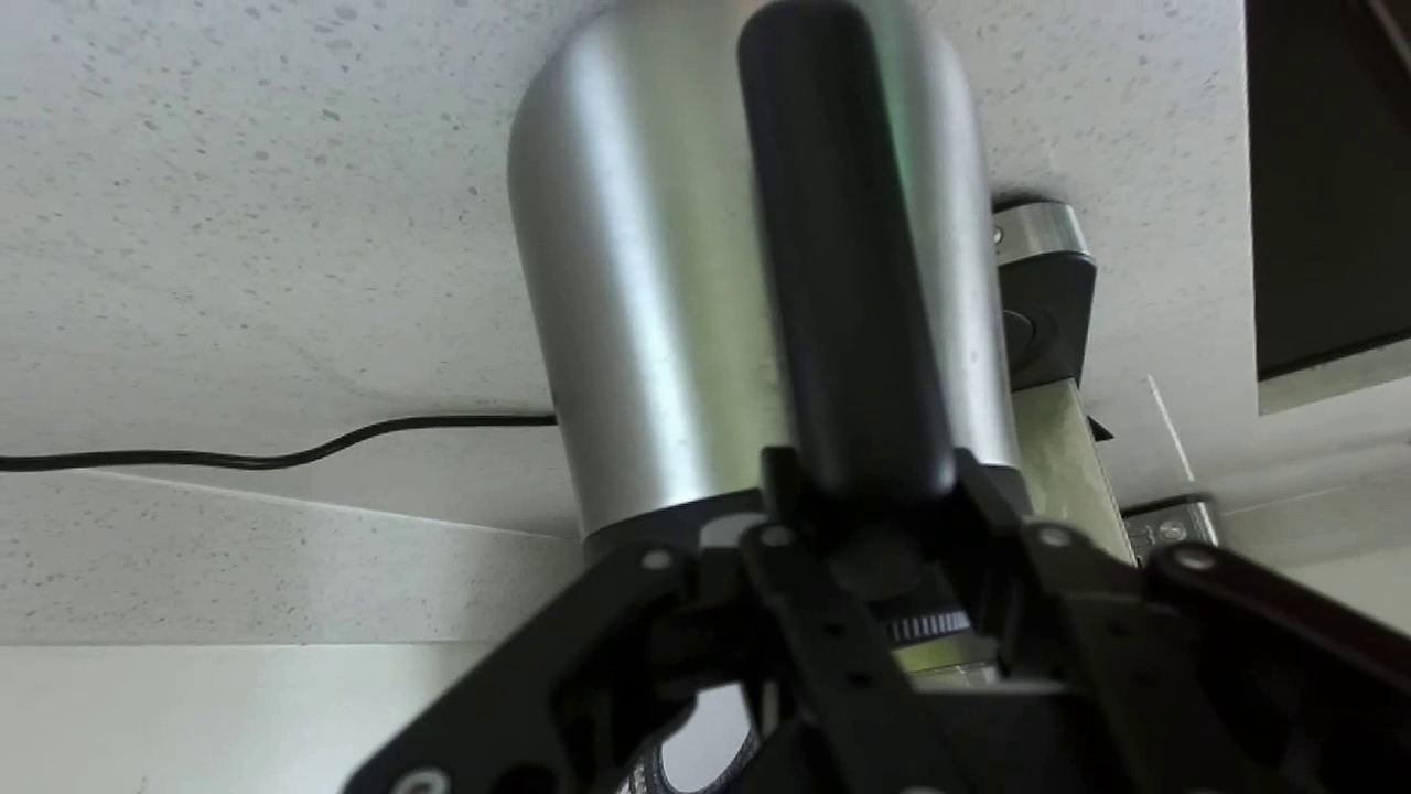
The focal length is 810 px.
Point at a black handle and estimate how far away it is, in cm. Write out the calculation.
Position in the image: (844, 285)
Edge pixels: (767, 268), (911, 240)
Span in the image = sqrt((911 - 767)**2 + (268 - 240)**2) = 147 px
Physical span ~ 2.9 cm
Distance from the camera = focal length * physical span / span in the image = 810 * 2.9 / 147 = 16.0 cm
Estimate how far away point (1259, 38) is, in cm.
86.5
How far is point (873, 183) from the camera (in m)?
0.162
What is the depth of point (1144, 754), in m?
0.075
